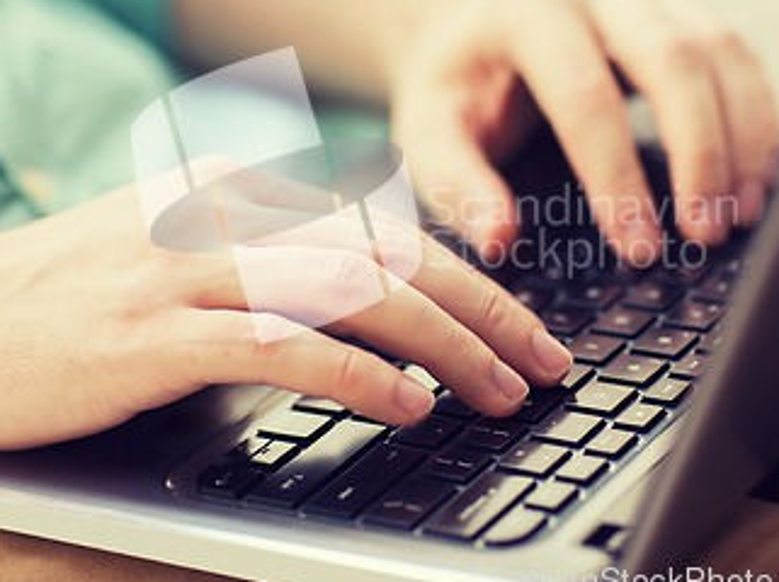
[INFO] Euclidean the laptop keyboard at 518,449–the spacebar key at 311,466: 6.7cm
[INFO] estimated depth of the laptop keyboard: 77.7cm
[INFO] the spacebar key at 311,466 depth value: 78.1cm
